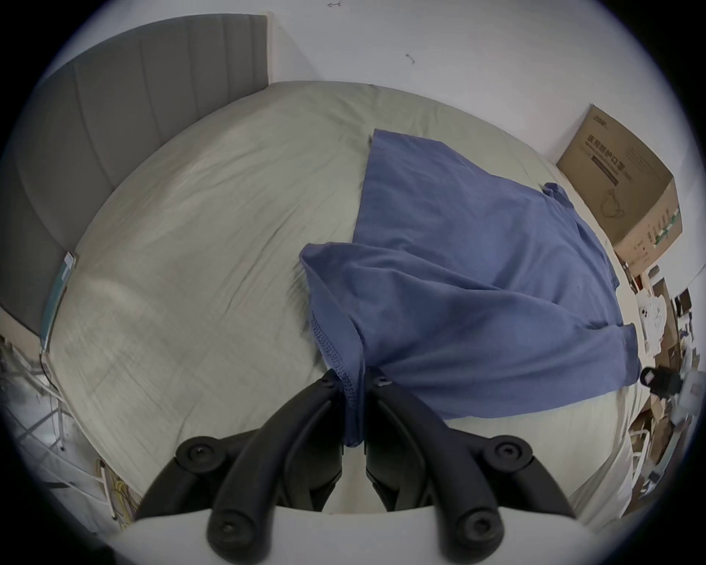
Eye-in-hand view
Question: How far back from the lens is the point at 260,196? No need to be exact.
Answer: 186 millimeters

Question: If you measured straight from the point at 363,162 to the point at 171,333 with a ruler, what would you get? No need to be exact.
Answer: 267 millimeters

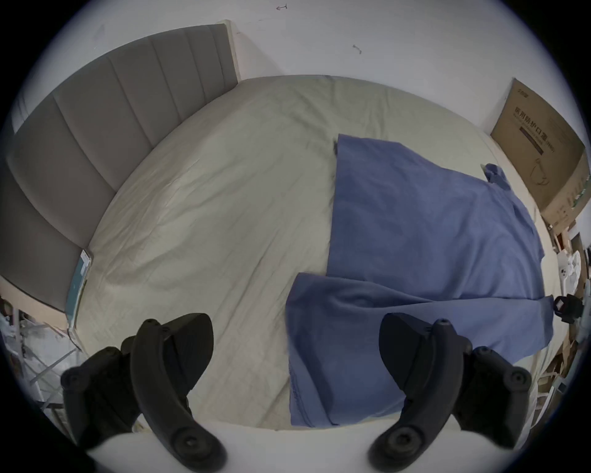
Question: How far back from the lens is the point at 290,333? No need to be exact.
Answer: 140 millimeters

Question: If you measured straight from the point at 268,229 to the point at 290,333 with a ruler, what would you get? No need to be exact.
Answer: 111 millimeters

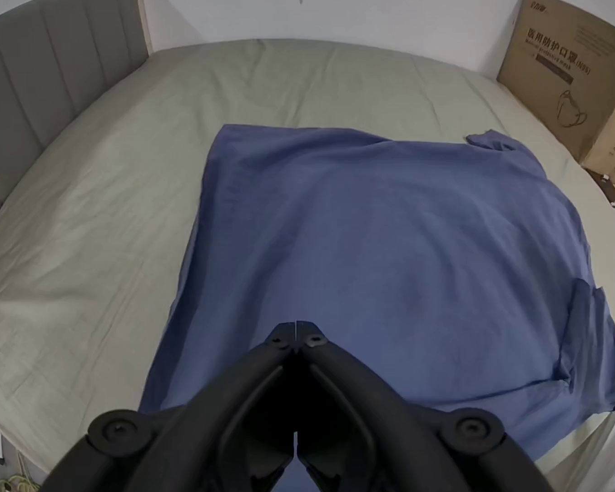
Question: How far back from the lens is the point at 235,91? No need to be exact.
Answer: 454 millimeters

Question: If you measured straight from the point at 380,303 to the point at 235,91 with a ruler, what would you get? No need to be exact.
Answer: 481 millimeters

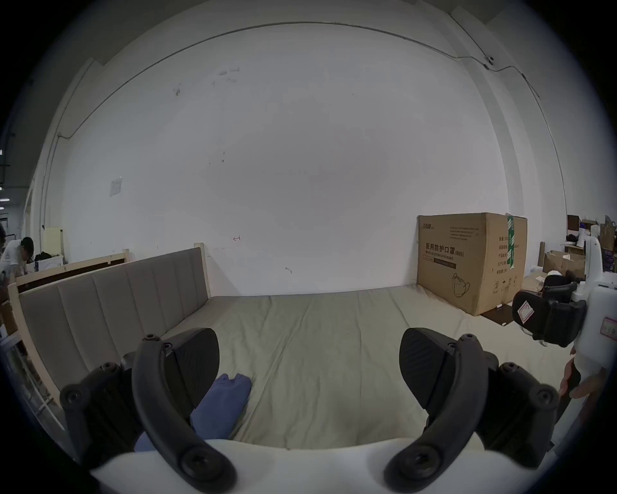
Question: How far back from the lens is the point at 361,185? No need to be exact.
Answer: 1128 millimeters

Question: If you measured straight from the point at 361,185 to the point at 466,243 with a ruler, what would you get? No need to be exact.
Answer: 734 millimeters

